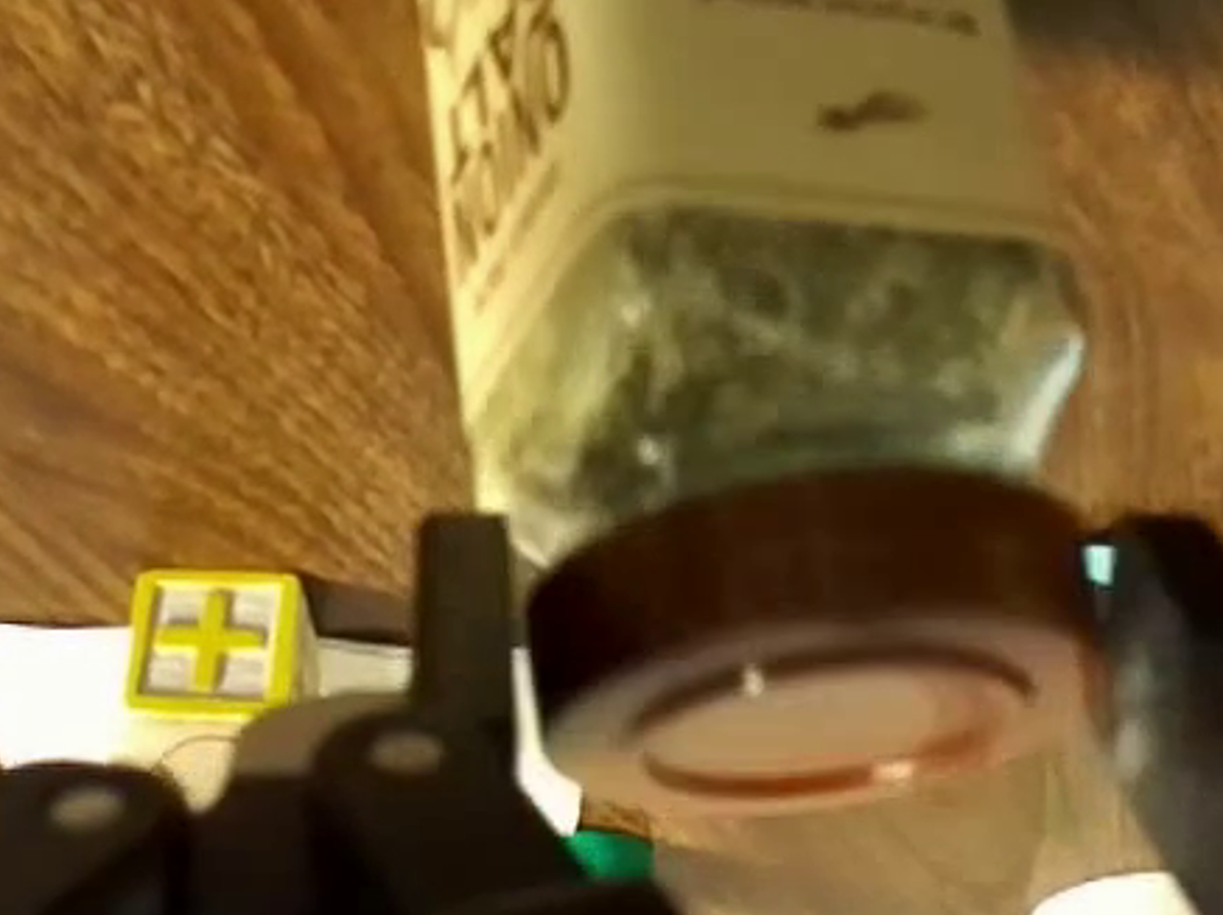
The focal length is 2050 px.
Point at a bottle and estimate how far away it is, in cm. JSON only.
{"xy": [762, 295], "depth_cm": 15.4}
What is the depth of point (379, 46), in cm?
25.4
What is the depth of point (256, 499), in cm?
34.6
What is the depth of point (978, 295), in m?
0.158
